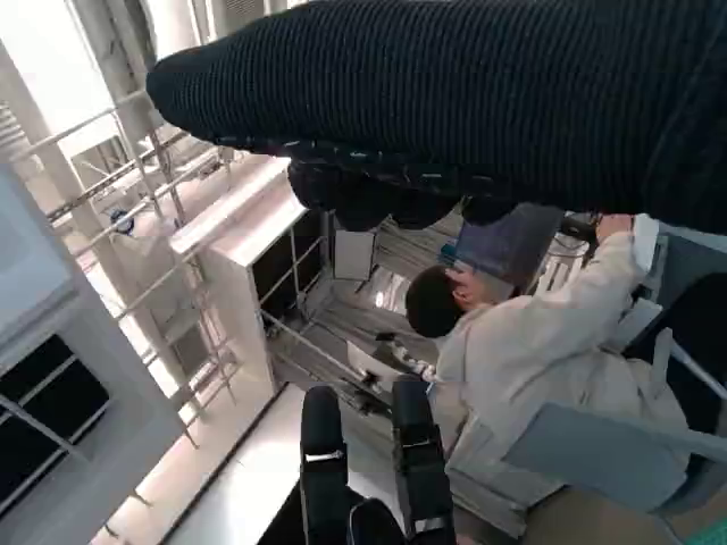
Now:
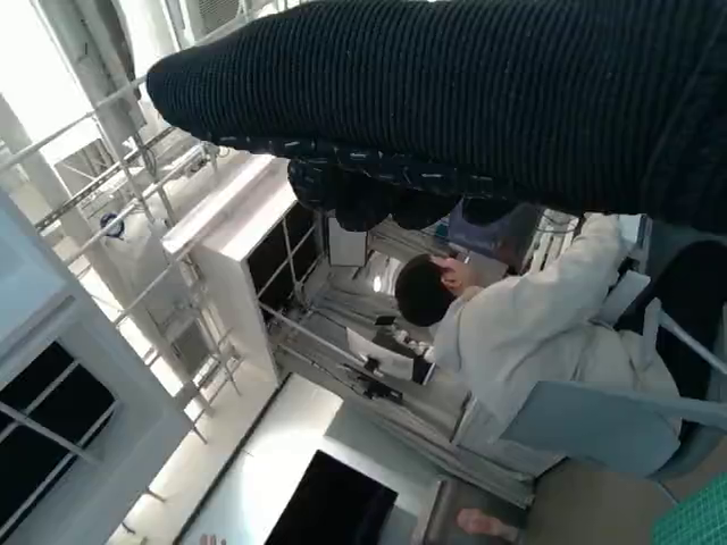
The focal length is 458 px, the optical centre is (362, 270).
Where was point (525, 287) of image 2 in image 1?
[536, 306]
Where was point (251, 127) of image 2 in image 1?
on the gripper
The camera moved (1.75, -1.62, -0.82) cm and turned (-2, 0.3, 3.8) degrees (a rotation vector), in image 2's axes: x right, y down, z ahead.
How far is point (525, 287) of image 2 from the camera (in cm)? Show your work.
In image 1: (536, 306)
Lens distortion: small
With the camera's turn undone = (536, 306) rotated by (2, -0.3, -3.8) degrees = (534, 278)
Shift in x = 534 - 525 = 9 px, too small to triangulate
Depth: about 102.8 cm
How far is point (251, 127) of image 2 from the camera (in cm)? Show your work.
In image 1: it moves with the camera, so can't triangulate
Depth: about 8.3 cm
